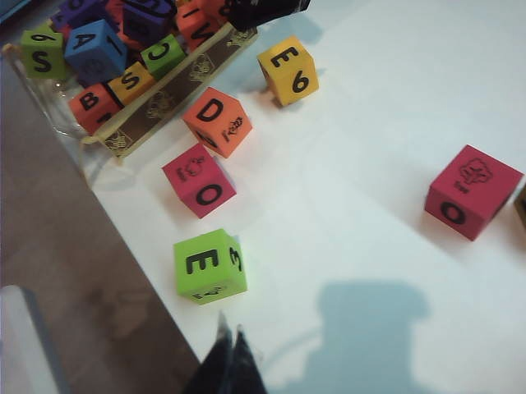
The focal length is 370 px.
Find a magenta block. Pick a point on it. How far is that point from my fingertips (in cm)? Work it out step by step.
Where the fingertips would meet: at (232, 341), depth ≈ 9.6 cm
Magenta block: at (468, 193), depth ≈ 30.3 cm
Ahead = object depth − fingertip depth = 30.3 − 9.6 = 20.7 cm
Right of the fingertips ≈ 17.1 cm
Down from the fingertips ≈ -3.9 cm
Straight-line distance = √(ahead² + right² + down²) = √(20.7² + 17.1² + (-3.9)²) = 27.1 cm
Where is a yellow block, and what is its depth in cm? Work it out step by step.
Location: (288, 65)
Edge pixels: (275, 46), (304, 96)
Size in pixels = √((304 − 275)² + (96 − 46)²) = 58 px
Actual size ≈ 6.7 cm
Distance = focal length × actual size ÷ size in pixels = 370 × 6.7 ÷ 58 = 42.7 cm
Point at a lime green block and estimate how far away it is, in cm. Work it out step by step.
Location: (209, 258)
Edge pixels: (175, 277), (241, 257)
Size in pixels = √((241 − 175)² + (277 − 257)²) = 69 px
Actual size ≈ 6.7 cm
Distance = focal length × actual size ÷ size in pixels = 370 × 6.7 ÷ 69 = 35.9 cm
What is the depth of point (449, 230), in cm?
34.3
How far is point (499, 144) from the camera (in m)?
0.367
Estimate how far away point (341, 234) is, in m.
0.369
